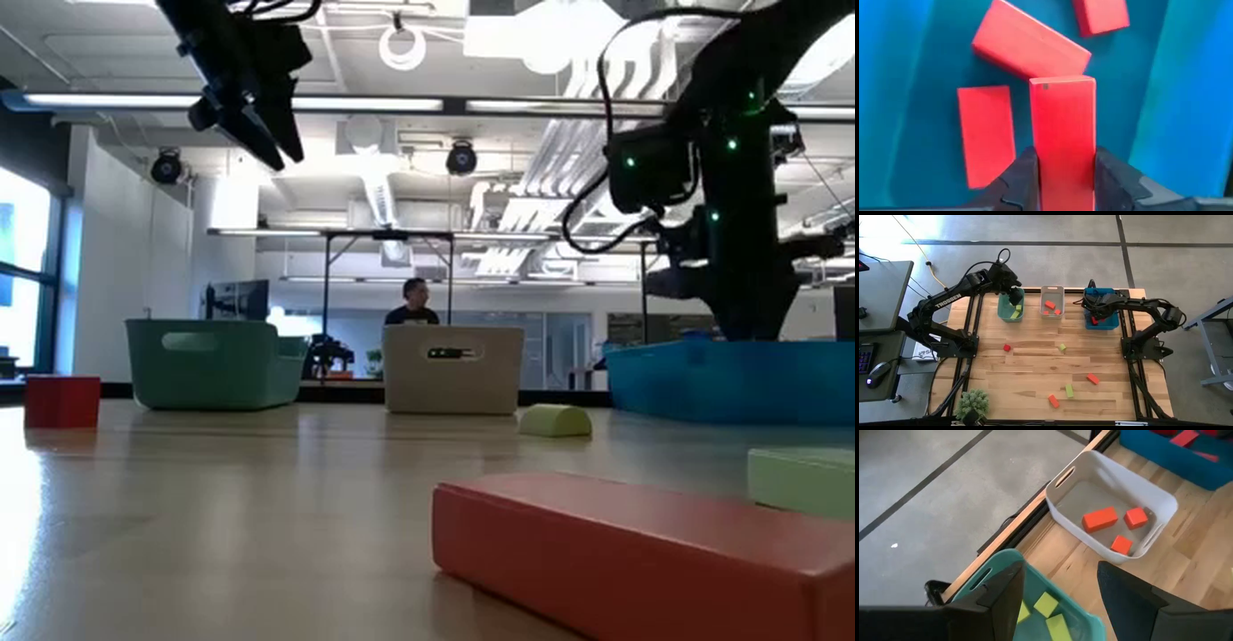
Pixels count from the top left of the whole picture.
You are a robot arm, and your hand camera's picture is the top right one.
camera depth of the deep red bar near (1063,142) = 9.3 cm
farther from viewpoint point (898,204) vs point (1098,55) = point (1098,55)
estimated depth of point (891,193) = 14.1 cm
